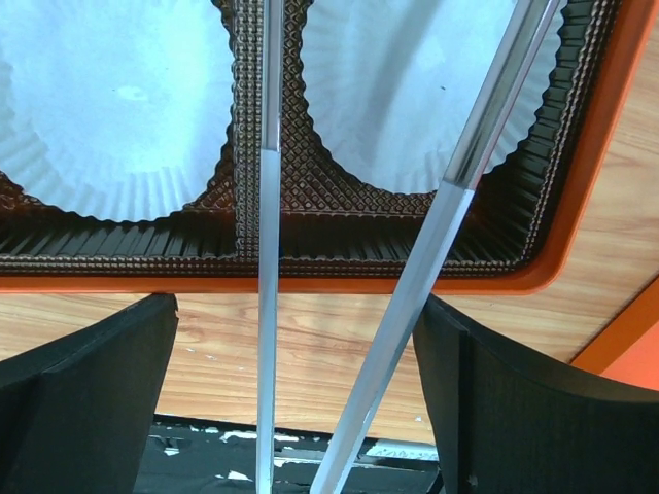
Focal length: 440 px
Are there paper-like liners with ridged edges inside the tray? Yes, there are pale liners with ridged edges in the tray.
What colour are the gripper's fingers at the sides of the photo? The gripper's fingers are black.
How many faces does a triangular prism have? Five faces
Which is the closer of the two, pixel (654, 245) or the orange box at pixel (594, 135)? The orange box at pixel (594, 135).
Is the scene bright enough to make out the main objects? Yes, the scene is lit well enough to see the main objects clearly.
